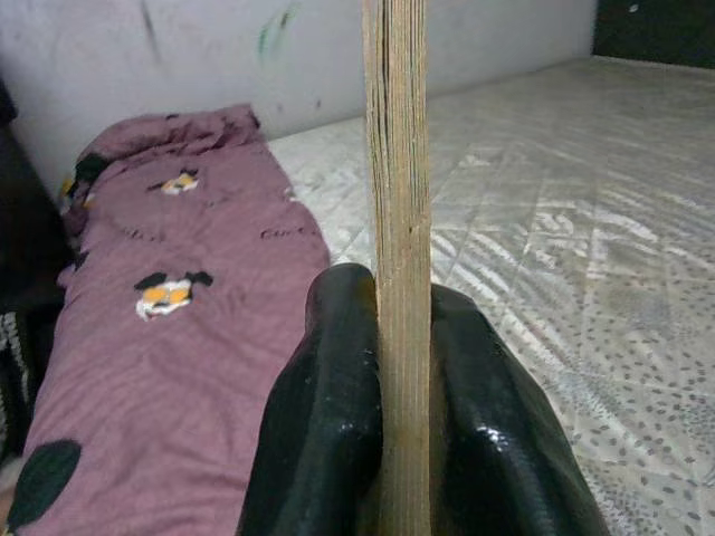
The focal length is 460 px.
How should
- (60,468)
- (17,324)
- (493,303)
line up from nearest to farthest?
1. (60,468)
2. (493,303)
3. (17,324)

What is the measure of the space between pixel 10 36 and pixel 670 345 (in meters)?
1.478

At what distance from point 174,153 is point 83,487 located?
3.202 feet

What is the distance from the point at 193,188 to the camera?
1.060 meters

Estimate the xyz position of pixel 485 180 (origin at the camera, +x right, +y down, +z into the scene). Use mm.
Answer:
(259, -179, 936)

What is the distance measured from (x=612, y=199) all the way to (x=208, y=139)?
1010 millimetres

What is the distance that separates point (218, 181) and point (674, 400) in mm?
971

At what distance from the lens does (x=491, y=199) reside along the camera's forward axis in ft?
2.839

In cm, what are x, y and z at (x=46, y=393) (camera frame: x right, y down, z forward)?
(-41.4, 16.8, 58.8)

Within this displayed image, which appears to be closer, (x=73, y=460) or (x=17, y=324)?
(x=73, y=460)

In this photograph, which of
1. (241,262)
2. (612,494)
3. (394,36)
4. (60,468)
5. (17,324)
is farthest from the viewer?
(17,324)

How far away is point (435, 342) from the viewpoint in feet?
0.236

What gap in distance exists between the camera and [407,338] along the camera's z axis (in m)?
0.071

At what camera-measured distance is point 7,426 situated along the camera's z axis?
0.979m

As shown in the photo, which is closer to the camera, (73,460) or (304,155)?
(73,460)

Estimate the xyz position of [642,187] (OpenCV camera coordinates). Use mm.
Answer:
(516, -145, 818)

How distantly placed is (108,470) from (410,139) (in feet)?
1.723

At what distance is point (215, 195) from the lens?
1.012 metres

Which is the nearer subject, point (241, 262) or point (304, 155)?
point (241, 262)

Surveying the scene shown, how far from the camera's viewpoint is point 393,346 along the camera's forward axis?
0.233ft

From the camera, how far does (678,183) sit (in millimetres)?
806

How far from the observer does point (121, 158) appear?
121.2 cm

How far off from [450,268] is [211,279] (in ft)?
1.271
